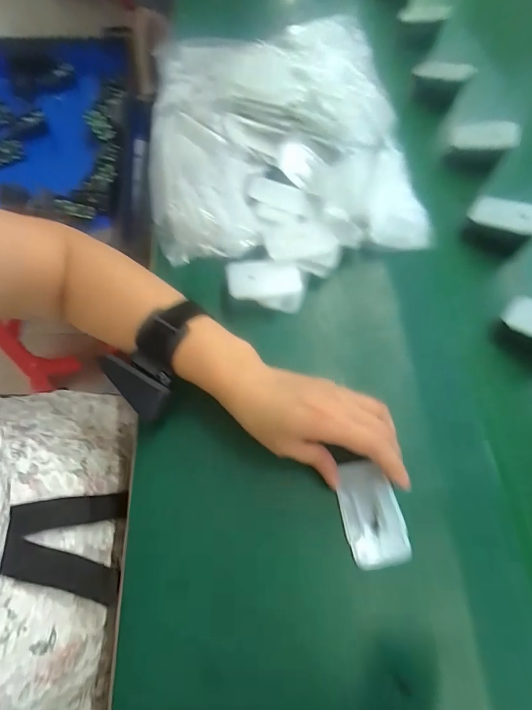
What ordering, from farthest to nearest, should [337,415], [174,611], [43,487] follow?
[174,611]
[43,487]
[337,415]

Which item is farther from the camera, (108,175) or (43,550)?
(108,175)

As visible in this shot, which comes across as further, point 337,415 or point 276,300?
point 276,300

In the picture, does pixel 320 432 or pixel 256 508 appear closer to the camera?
pixel 320 432

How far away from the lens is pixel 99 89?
2.249 ft

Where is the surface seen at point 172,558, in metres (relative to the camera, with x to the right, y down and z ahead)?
(-0.107, 0.229, 0.408)

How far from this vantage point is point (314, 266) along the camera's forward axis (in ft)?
1.180

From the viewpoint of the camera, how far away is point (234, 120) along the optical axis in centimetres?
37.6

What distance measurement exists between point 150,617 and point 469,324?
1.446 ft

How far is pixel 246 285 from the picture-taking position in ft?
1.131

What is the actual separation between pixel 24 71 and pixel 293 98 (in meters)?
0.646

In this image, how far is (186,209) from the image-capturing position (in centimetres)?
35.2

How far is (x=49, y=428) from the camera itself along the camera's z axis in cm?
35.3

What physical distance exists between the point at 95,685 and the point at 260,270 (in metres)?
0.381

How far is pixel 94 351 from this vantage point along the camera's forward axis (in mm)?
1073

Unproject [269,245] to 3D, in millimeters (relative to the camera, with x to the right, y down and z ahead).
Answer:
(3, -109, 360)

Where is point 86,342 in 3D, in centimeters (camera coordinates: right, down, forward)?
(-54.4, -4.0, 106.1)

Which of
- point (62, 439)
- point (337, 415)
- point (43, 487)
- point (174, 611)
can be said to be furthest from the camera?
point (174, 611)

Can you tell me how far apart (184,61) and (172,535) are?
560 millimetres

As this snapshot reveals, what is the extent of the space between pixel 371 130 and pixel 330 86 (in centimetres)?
6.4

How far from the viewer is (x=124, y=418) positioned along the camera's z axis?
1.409 feet

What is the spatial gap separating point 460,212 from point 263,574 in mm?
465

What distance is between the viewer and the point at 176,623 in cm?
37.6
